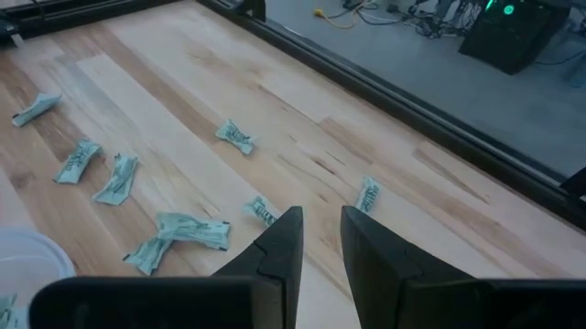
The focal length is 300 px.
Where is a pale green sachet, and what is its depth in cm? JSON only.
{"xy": [114, 192], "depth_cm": 29.6}
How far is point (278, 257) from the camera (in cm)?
6.7
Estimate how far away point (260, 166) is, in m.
0.341
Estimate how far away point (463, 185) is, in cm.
35.2
